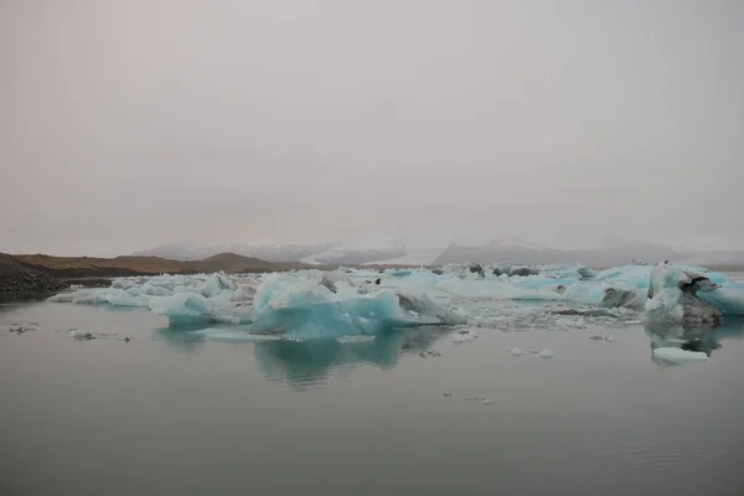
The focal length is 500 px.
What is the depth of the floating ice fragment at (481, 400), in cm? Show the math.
Edge pixels: (465, 399), (493, 401)
Actual size ≈ 31.5 cm
Size in the image = √((493 − 465)² + (401 − 399)²) = 28 px
Depth = focal length × actual size / size in the image = 500 × 31.5 / 28 = 562.5 cm
